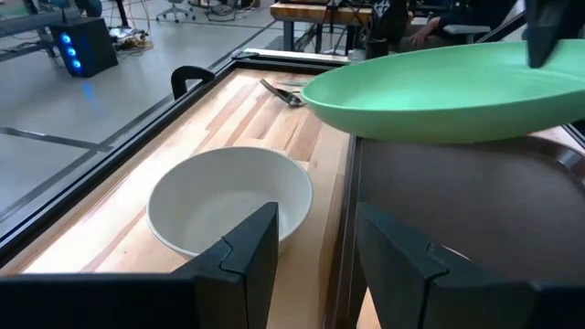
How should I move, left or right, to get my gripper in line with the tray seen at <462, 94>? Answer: right
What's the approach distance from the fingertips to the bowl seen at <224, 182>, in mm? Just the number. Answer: 259
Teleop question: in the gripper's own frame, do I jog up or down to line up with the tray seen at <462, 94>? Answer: up
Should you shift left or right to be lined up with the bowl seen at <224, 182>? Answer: left
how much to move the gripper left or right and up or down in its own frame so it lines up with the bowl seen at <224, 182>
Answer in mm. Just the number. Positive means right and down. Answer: [-102, 95]
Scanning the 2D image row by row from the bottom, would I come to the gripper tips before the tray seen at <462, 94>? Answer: yes
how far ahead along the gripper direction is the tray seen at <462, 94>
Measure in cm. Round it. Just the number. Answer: 21
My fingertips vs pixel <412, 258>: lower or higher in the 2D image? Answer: higher
